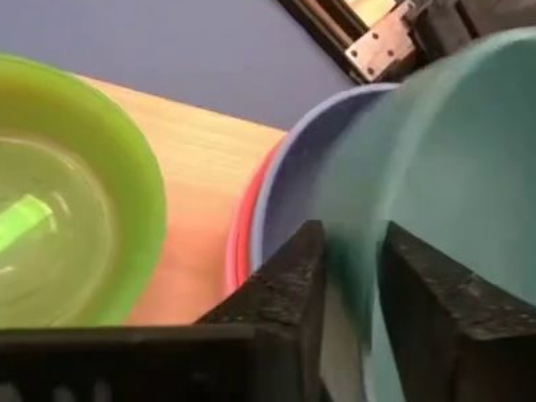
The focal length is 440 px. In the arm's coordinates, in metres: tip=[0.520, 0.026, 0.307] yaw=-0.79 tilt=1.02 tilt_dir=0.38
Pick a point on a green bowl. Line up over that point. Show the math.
Green bowl: pixel (22, 186)
Where the gripper would land: (350, 240)
Offset right in the image ≈ -0.082 m
Offset up in the image ≈ 0.048 m
Image right, in the arm's axes = (cos(yaw), sin(yaw)) = (cos(-0.79), sin(-0.79)) = (0.704, -0.710)
Image up, in the arm's axes = (-sin(yaw), cos(yaw)) = (0.710, 0.704)
Move = offset right × image right + offset up × image up = -0.082 × (0.704, -0.710) + 0.048 × (0.710, 0.704) = (-0.024, 0.092) m
Target = tip + move = (0.520, 0.026) + (-0.024, 0.092) = (0.496, 0.118) m
Distance to move = √((-0.024)² + 0.092²) = 0.095 m
Lined up already (within 0.02 m)? 0.095 ≥ 0.02, so no
